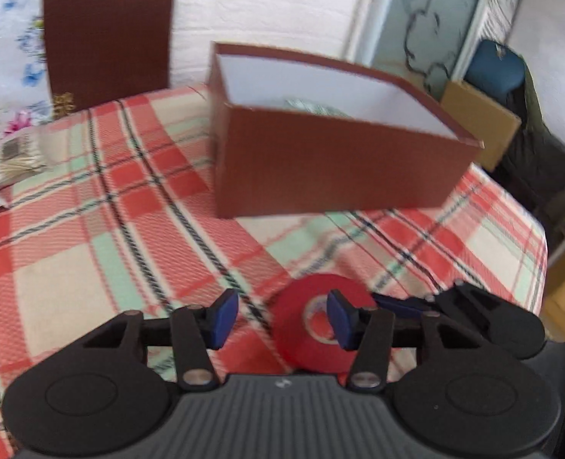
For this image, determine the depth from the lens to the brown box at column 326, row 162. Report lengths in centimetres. It's 21.0 centimetres away.
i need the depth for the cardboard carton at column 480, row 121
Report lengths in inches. Depth: 36.1 inches.
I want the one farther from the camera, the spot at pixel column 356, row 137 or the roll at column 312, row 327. Probably the spot at pixel column 356, row 137.
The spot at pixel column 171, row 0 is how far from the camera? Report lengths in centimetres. Approximately 29.9 centimetres.
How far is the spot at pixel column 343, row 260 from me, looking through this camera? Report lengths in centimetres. The camera is 22.4 centimetres from the spot at pixel column 343, row 260.
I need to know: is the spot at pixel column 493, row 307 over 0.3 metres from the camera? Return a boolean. false
